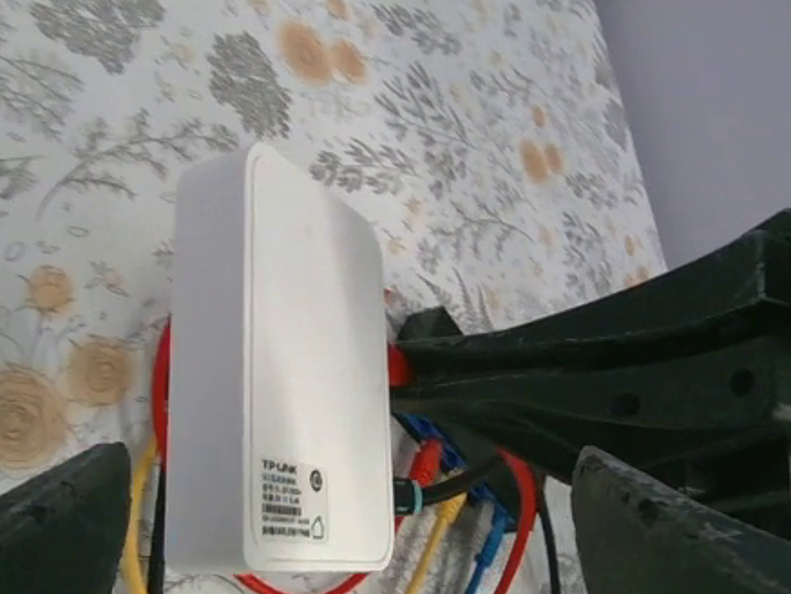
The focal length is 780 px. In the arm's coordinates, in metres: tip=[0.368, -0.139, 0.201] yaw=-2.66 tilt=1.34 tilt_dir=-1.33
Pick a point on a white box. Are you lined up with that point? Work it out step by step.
White box: at (279, 497)
Where the gripper would land if lowered straight down: (253, 484)
Offset right in the picture ≈ 0.008 m
Offset up in the picture ≈ -0.001 m
Picture right, in the arm's axes = (cos(yaw), sin(yaw)) = (cos(-2.66), sin(-2.66)) = (-0.886, -0.463)
Picture up, in the arm's axes = (-sin(yaw), cos(yaw)) = (0.463, -0.886)
Move = offset right × picture right + offset up × picture up = 0.008 × (-0.886, -0.463) + (-0.001) × (0.463, -0.886) = (-0.008, -0.003) m
Target = tip + move = (0.368, -0.139) + (-0.008, -0.003) = (0.360, -0.142) m
Length of the move = √((-0.008)² + (-0.003)²) = 0.009 m
Lined up (within 0.02 m)? 0.009 < 0.02, so yes
